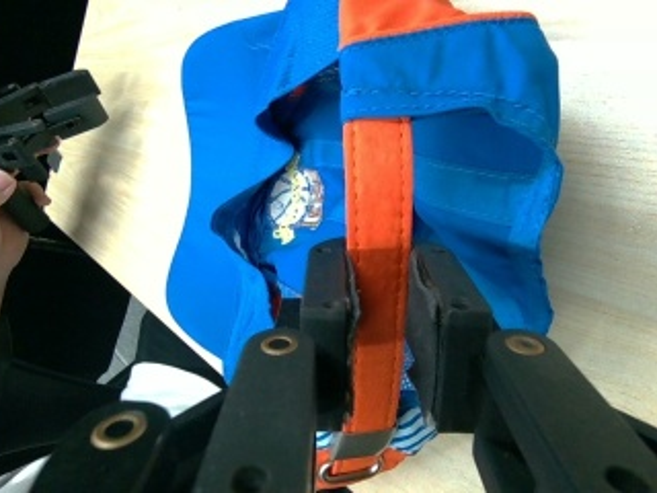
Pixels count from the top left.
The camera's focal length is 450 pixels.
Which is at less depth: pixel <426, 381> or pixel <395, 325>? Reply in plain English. It's pixel <426, 381>.
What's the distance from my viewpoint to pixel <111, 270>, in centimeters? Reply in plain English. About 38.3 centimeters.
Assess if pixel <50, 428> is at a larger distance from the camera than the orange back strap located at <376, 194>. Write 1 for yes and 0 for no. 1
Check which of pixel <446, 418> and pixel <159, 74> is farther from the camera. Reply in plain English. Looks like pixel <159, 74>.
